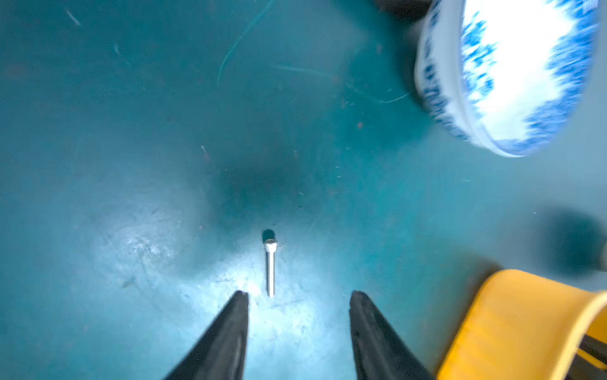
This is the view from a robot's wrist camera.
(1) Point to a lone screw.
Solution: (270, 268)
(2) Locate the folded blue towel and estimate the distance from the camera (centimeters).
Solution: I can't answer that: there isn't a folded blue towel in the photo.
